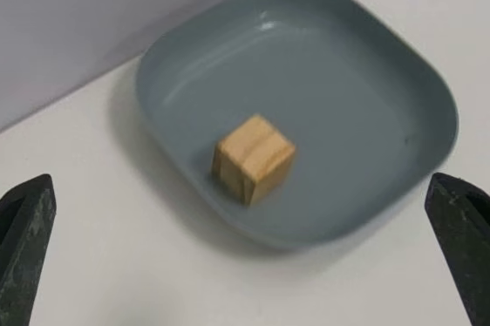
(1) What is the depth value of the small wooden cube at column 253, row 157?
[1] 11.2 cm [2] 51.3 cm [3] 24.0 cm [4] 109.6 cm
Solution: 3
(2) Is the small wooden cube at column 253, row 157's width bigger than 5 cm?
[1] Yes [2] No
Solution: 2
